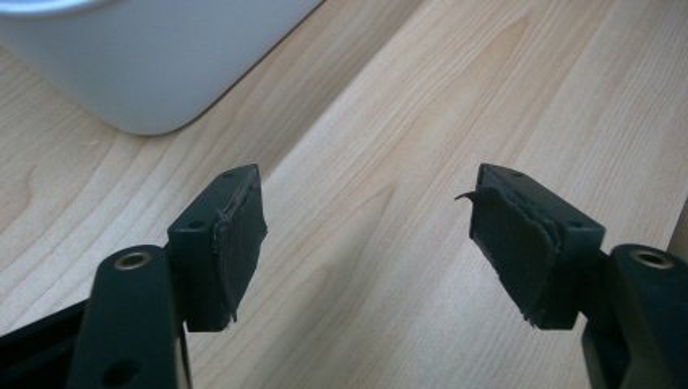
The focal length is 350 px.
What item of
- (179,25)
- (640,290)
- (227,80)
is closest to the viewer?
(640,290)

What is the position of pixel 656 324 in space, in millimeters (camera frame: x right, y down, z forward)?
(47, 20, 52)

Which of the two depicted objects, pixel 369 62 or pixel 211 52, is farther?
pixel 369 62

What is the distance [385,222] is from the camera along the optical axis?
0.528 feet

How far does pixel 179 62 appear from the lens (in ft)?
0.433

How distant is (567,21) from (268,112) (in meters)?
0.191

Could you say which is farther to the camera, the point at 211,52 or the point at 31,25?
the point at 211,52

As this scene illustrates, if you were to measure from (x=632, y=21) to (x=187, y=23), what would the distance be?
258mm

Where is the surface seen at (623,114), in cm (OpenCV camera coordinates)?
(15.6, -4.4, 19.3)

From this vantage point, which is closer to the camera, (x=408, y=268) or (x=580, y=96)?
(x=408, y=268)

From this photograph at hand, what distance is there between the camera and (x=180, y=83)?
0.464 ft

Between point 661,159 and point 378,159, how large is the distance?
15.2cm

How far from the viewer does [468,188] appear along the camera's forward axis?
0.170 metres

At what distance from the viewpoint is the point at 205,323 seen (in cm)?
7.4

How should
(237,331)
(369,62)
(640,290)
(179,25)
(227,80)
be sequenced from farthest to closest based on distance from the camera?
(369,62), (227,80), (237,331), (179,25), (640,290)

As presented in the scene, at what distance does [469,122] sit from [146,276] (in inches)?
6.51

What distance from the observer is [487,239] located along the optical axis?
0.311 ft

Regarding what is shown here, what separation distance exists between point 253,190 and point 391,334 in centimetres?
9.0

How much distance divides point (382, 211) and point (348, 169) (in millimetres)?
26

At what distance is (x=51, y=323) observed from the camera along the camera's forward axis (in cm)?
6.2

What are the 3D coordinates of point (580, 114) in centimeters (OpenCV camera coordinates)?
(13.0, -4.4, 19.1)

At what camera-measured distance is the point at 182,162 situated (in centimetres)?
16.3

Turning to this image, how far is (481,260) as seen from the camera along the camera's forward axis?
15.9cm
